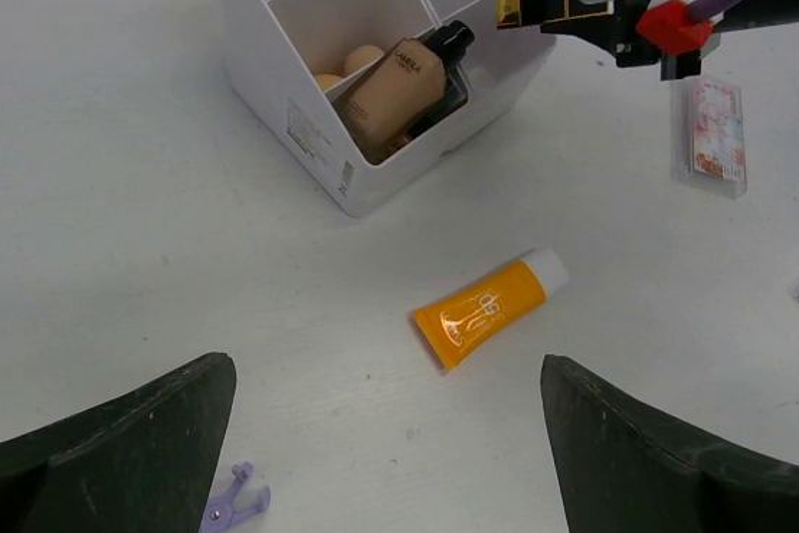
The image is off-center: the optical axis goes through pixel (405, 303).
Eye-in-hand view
Along the camera's axes (x right, y down, z forward), how many centimetres is the orange tube from the gripper's fingertips in x, in y, and in z? Make each value positive if it lies on that axis's positive side of the fingertips.
(4.4, -0.6, 22.7)
